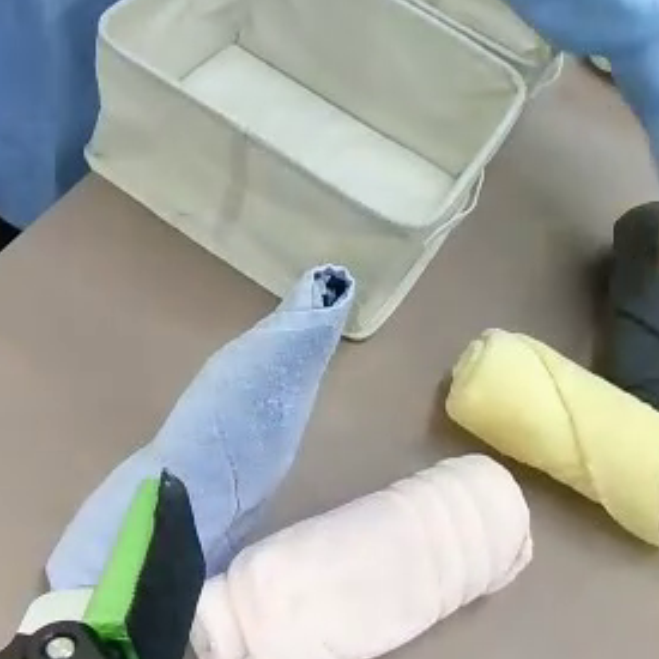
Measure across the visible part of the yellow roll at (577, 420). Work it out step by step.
True size: about 7.8 cm
Endpoints: (547, 474), (600, 380)
Size in the image = sqrt((600 - 547)^2 + (474 - 380)^2) = 108 px
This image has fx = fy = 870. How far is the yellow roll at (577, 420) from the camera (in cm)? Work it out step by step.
Distance from the camera = focal length * true size / size in the image = 870 * 7.8 / 108 = 62.8 cm
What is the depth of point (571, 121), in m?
0.892
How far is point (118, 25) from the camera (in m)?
0.609
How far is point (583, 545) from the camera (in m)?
0.600
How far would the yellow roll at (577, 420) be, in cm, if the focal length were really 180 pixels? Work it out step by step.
Distance from the camera = focal length * true size / size in the image = 180 * 7.8 / 108 = 13.0 cm
